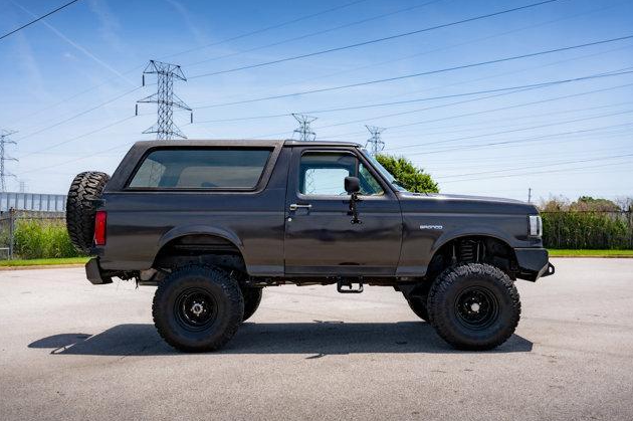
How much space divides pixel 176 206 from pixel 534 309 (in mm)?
5799

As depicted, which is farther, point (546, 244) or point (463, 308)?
point (546, 244)

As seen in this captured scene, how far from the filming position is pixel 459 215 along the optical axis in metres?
6.08

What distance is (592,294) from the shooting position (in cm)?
1043

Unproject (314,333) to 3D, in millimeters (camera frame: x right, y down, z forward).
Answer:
(-18, 1516, 6924)

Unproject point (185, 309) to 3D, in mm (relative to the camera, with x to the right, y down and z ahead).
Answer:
(-1405, 1066, 6002)

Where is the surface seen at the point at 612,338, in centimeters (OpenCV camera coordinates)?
(344, 148, 650)

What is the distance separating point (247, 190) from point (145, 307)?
4009mm

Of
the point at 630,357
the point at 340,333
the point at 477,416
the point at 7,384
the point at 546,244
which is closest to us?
the point at 477,416

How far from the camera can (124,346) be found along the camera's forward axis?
6.26m

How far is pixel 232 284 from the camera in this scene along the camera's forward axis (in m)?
5.97

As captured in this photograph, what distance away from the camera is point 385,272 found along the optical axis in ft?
20.1

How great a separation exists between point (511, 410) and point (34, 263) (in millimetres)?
17476

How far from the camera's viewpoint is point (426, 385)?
4579 millimetres

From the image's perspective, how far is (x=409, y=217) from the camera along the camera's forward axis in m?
6.08

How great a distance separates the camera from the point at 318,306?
9.13 metres

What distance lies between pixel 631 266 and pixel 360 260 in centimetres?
1470

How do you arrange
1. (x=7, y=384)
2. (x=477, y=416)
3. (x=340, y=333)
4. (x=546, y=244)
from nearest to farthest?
(x=477, y=416) → (x=7, y=384) → (x=340, y=333) → (x=546, y=244)

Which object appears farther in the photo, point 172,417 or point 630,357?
point 630,357

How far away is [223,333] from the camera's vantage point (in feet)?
19.3

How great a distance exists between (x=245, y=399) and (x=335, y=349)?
1.92m

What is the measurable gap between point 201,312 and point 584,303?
6576 millimetres

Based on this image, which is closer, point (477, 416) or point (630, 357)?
point (477, 416)
